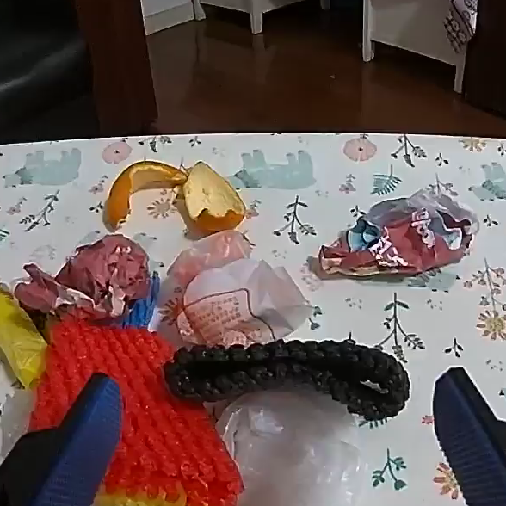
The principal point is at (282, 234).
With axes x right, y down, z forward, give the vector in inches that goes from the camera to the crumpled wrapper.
(2.5, -0.1, 11.1)

